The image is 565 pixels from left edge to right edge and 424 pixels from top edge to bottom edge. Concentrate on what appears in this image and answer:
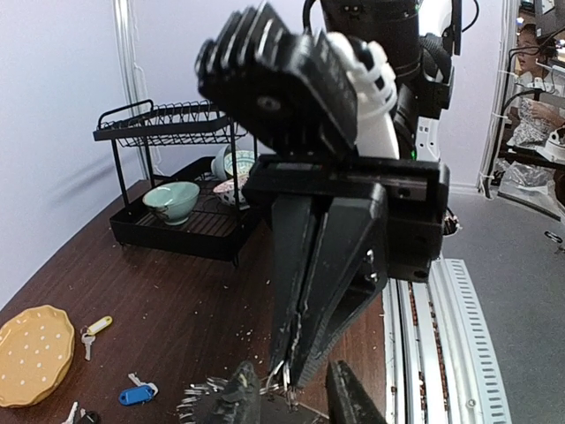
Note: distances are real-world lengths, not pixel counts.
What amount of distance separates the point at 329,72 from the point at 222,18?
2.486 ft

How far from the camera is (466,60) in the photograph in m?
0.566

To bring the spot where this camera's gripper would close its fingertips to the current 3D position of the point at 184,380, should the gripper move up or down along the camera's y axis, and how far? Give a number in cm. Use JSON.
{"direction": "down", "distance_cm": 14.7}

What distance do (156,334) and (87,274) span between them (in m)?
0.239

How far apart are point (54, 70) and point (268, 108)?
2.450 feet

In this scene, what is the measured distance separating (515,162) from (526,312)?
0.615 metres

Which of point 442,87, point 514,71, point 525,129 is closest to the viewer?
point 442,87

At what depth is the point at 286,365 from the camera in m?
0.106

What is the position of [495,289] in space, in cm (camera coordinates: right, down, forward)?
(34.8, 11.6, 41.5)

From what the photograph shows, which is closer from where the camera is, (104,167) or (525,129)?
(104,167)

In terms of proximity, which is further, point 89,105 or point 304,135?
point 89,105

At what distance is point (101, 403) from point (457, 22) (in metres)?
0.699

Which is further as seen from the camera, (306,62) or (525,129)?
(525,129)

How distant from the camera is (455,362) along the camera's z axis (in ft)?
1.036

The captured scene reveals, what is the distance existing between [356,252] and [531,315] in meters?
0.459

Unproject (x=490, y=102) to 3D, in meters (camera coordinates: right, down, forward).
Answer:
(0.511, -0.304, 0.603)

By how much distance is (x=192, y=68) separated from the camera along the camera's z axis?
0.717m

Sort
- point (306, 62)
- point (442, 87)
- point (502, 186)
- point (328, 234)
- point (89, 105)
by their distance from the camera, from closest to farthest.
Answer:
point (306, 62)
point (328, 234)
point (442, 87)
point (89, 105)
point (502, 186)

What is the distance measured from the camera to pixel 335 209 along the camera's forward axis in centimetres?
11.5

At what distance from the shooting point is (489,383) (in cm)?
27.9

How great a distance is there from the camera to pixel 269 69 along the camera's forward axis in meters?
0.062

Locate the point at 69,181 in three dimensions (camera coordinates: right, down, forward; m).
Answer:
(-0.542, -0.096, 0.584)

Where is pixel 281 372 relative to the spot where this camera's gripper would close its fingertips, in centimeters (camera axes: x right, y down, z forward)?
(-0.5, 0.6, 1.2)

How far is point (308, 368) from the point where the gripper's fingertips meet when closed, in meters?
0.018

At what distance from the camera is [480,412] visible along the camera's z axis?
0.818 ft

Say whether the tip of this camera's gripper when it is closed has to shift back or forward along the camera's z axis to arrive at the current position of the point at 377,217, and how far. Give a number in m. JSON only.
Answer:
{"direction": "forward", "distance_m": 0.017}

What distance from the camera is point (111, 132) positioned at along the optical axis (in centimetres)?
43.4
